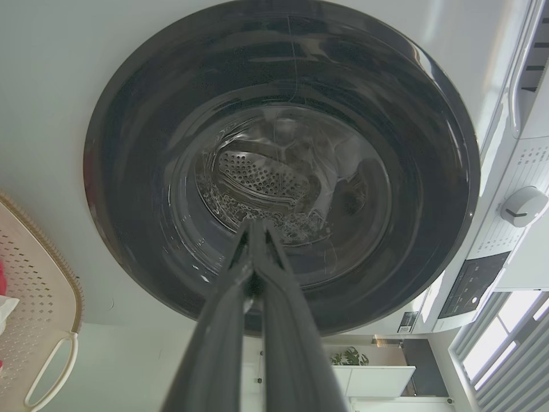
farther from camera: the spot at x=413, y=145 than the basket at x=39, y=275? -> No.
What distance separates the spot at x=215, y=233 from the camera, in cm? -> Approx. 45.6 cm.
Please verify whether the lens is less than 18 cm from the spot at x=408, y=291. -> No.
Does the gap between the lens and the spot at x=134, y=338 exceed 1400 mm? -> No.
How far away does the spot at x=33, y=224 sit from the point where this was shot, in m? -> Approx. 0.376 m.
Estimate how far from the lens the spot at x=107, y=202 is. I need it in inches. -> Approx. 15.0 in.
